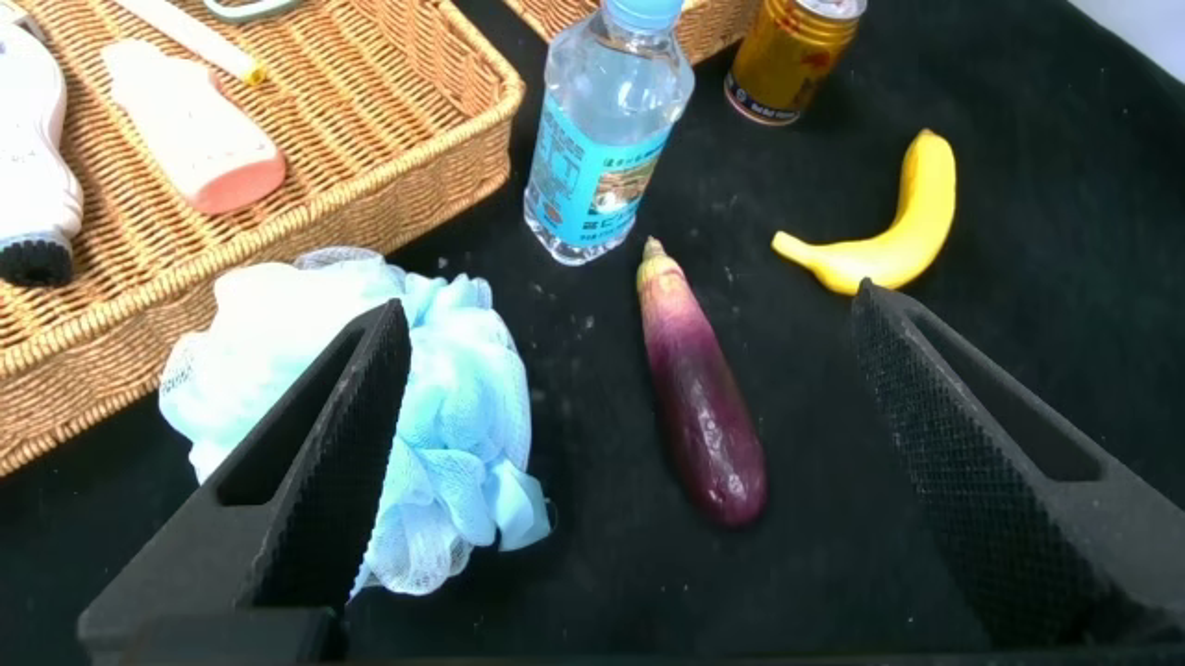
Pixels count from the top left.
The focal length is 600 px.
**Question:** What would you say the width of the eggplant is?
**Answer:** About 4 cm.

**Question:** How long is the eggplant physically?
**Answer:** About 15 cm.

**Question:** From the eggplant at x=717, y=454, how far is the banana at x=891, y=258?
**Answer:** About 19 cm.

